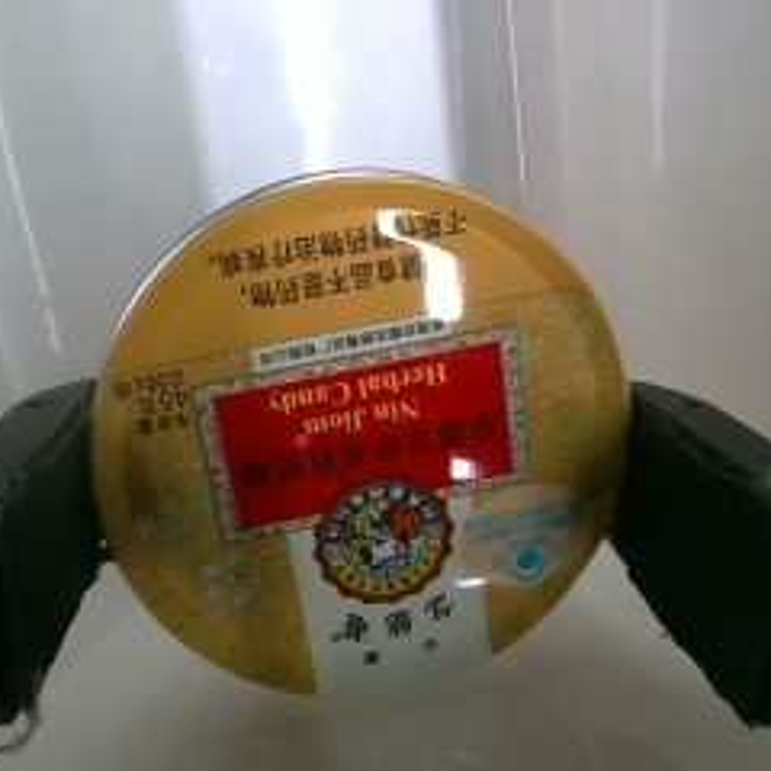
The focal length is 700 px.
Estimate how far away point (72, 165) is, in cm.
16.6
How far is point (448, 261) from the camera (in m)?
0.081
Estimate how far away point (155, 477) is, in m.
0.085
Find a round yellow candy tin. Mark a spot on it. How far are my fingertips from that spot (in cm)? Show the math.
Where the fingertips would meet: at (352, 425), depth ≈ 11.2 cm
Round yellow candy tin: at (361, 419), depth ≈ 8.4 cm
Ahead = object depth - fingertip depth = 8.4 - 11.2 = -2.8 cm
Right of the fingertips ≈ -0.1 cm
Down from the fingertips ≈ -0.2 cm
Distance = √(ahead² + right² + down²) = √((-2.8)² + (-0.1)² + (-0.2)²) = 2.8 cm
